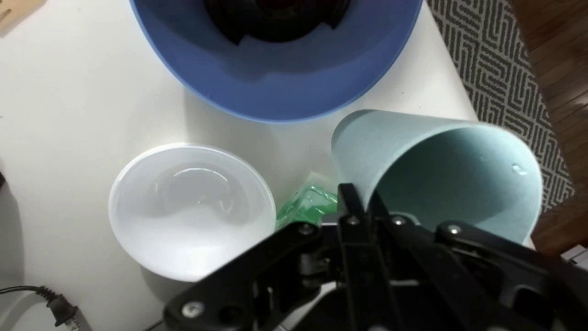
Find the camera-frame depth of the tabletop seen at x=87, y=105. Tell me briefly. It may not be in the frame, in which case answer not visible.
I'd say 27.2 centimeters.
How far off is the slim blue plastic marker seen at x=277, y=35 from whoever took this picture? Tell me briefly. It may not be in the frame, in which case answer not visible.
not visible
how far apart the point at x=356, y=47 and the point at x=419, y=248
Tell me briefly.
Close to 18.2 centimeters.
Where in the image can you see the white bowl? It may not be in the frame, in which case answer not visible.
x=193, y=257
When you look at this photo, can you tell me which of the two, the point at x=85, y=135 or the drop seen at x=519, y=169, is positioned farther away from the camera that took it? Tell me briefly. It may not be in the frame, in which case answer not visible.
The point at x=85, y=135 is the farther one.
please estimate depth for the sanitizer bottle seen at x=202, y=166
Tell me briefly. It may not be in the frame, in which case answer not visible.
not visible
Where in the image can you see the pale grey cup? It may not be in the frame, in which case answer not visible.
x=452, y=174
